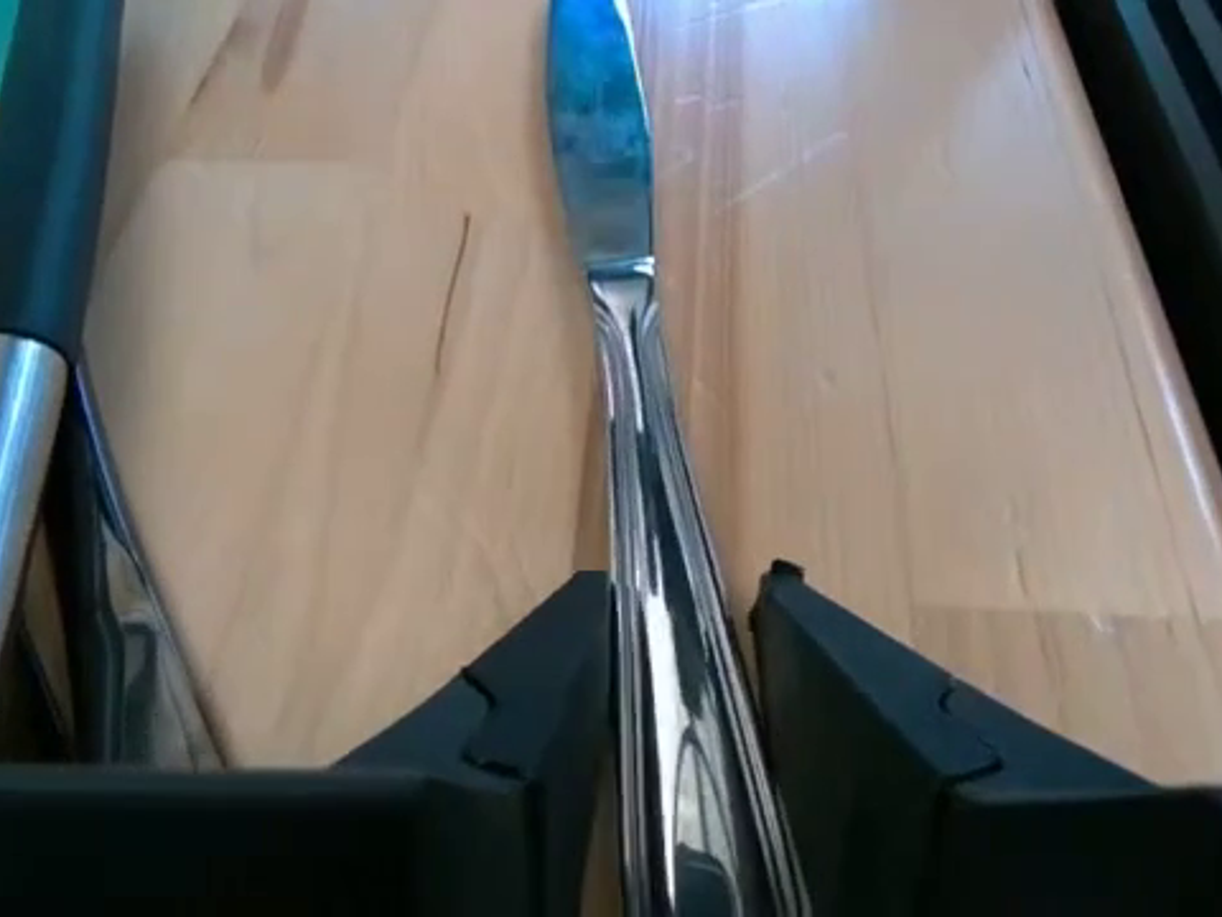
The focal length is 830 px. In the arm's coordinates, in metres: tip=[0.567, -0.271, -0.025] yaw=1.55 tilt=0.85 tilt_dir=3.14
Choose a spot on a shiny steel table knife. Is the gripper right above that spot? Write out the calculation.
Shiny steel table knife: at (632, 436)
Going straight down, the gripper lands at: (676, 610)
Offset right in the image ≈ -0.005 m
Offset up in the image ≈ 0.022 m
Image right, in the arm's axes = (cos(yaw), sin(yaw)) = (cos(1.55), sin(1.55)) = (0.021, 1.000)
Image up, in the arm's axes = (-sin(yaw), cos(yaw)) = (-1.000, 0.021)
Move = offset right × image right + offset up × image up = -0.005 × (0.021, 1.000) + 0.022 × (-1.000, 0.021) = (-0.022, -0.005) m
Goal = tip + move = (0.567, -0.271) + (-0.022, -0.005) = (0.545, -0.276) m
Length of the move = √((-0.022)² + (-0.005)²) = 0.023 m
Lined up (within 0.02 m)? 0.023 ≥ 0.02, so no
